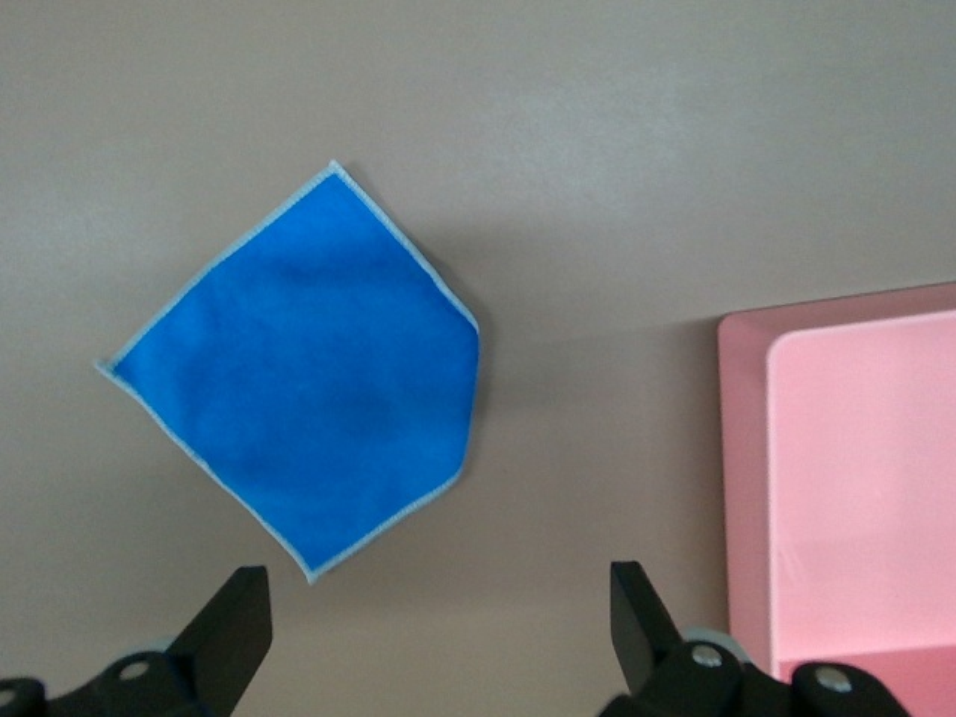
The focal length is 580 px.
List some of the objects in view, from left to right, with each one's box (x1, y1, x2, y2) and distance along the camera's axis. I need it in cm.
blue cloth: [100, 163, 479, 581]; 42.5 cm
pink plastic bin: [718, 284, 956, 717]; 42.1 cm

